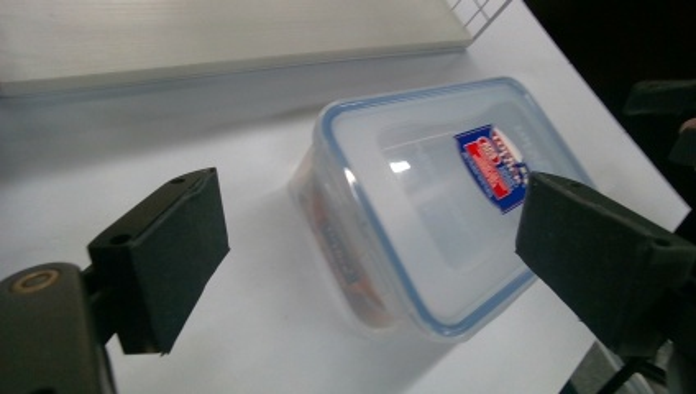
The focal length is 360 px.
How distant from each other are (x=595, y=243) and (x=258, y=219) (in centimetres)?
16.6

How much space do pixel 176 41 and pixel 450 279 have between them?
20.8cm

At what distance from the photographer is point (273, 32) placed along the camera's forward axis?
10.04 inches

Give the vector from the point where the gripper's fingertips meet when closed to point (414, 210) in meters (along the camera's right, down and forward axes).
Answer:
(0.026, 0.011, 0.059)

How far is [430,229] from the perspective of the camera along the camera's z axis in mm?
166

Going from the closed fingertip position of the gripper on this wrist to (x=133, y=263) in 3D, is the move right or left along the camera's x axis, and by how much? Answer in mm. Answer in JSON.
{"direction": "left", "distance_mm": 42}

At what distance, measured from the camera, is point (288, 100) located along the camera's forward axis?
0.253 m

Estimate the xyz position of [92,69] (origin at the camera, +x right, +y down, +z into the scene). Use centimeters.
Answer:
(-13.4, -6.7, 18.6)

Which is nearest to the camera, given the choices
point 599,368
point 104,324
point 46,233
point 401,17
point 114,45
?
point 104,324

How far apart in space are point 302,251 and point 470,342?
12.6 cm

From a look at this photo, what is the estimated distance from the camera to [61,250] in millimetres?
158

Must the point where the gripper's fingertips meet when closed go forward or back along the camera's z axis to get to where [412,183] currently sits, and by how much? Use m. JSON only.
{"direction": "forward", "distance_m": 0.066}

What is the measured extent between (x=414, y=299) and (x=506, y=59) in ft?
1.279

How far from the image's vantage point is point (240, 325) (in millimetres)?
176

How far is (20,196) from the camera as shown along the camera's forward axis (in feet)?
0.524

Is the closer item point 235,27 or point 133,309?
point 133,309

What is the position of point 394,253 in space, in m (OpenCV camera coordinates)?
(0.020, 0.024, 0.153)

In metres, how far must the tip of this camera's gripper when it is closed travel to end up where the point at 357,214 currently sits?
0.051

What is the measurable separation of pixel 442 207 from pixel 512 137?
0.095m

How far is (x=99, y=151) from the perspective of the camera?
0.600 ft

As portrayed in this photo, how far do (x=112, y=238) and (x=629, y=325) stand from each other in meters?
0.100

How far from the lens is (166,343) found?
0.067 meters

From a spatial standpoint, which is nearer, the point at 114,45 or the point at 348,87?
the point at 114,45

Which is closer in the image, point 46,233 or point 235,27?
point 46,233

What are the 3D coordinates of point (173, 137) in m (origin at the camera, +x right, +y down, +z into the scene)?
(-0.101, -0.035, 0.204)

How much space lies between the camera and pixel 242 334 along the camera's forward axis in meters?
0.175

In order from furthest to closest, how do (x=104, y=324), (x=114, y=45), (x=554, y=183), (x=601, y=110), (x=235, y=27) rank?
1. (x=601, y=110)
2. (x=235, y=27)
3. (x=114, y=45)
4. (x=554, y=183)
5. (x=104, y=324)
